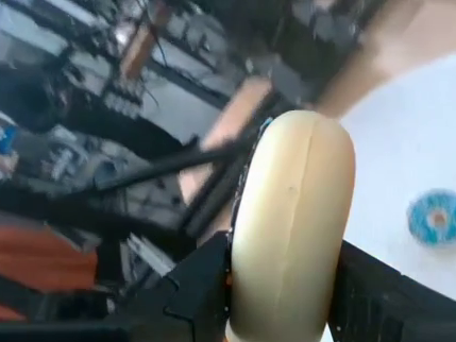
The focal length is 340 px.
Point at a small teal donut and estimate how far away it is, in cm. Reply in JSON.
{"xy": [440, 218], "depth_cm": 27.4}
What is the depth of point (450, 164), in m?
0.301
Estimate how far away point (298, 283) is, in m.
0.085
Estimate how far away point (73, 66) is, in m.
1.911
